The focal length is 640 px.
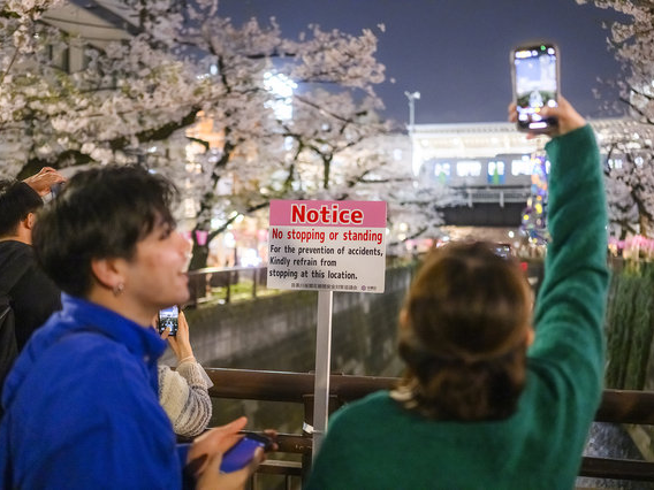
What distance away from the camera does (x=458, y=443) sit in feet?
3.66

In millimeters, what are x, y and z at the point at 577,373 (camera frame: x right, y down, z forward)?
(486, 249, 1231)

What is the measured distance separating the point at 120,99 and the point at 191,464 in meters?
12.6

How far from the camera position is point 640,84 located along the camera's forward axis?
14981mm

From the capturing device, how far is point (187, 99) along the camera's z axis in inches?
550

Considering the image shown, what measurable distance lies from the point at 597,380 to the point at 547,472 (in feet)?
0.72

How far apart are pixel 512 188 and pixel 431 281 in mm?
45115

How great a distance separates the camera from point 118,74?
16051mm

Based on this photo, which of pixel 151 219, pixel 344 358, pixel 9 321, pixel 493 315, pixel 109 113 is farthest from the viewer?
pixel 344 358

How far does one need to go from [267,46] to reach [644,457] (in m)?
12.9

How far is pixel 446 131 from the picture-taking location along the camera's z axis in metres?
77.0

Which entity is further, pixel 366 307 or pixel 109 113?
pixel 366 307

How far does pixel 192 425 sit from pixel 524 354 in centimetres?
126

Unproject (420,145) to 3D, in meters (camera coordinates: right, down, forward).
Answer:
(11.30, -11.99, 76.71)

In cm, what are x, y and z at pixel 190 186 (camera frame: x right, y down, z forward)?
(-367, -157, 1726)

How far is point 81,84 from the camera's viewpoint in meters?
15.1

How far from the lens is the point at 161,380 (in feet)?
6.66

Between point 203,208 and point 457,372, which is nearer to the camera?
point 457,372

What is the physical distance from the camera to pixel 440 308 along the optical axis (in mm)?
1119

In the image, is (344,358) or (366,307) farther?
(366,307)

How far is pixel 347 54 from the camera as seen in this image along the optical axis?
16150 millimetres

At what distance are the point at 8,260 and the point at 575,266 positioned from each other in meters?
1.98

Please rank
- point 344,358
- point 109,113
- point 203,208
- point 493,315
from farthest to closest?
point 344,358 → point 203,208 → point 109,113 → point 493,315
